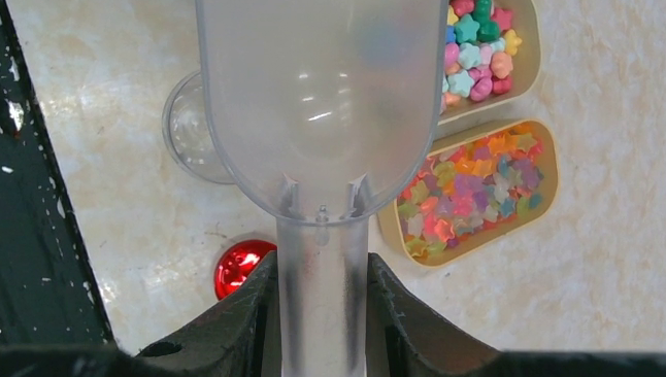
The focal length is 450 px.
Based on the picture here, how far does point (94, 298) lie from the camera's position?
1.060ft

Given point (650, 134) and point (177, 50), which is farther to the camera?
point (650, 134)

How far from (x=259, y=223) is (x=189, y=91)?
0.116 meters

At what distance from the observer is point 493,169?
42.5cm

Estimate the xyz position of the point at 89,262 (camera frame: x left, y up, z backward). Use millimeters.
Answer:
(175, -53, -320)

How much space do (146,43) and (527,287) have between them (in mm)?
454

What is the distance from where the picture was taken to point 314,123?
0.346ft

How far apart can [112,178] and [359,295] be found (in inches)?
10.29

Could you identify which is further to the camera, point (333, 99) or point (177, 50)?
point (177, 50)

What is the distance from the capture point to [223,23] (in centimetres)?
10.3

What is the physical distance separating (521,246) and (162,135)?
0.386 meters

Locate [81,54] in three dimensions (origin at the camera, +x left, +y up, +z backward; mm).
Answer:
(169, 90, -302)

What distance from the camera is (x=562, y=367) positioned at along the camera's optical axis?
0.032 metres

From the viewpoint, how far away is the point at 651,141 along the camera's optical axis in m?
0.560

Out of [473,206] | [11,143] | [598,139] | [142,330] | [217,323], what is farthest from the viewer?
[598,139]

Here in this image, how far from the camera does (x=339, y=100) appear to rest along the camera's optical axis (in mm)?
106

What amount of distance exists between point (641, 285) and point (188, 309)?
58.9 centimetres

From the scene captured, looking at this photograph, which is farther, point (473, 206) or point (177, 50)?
point (473, 206)

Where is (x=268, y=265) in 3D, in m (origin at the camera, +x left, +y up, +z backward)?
(0.018, -0.022, -0.125)

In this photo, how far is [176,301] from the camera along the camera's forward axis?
0.347 m

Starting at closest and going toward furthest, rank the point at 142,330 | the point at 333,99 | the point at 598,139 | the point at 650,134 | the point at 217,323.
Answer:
the point at 217,323
the point at 333,99
the point at 142,330
the point at 598,139
the point at 650,134

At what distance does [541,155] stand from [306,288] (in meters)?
0.396

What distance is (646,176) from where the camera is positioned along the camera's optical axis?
0.567m
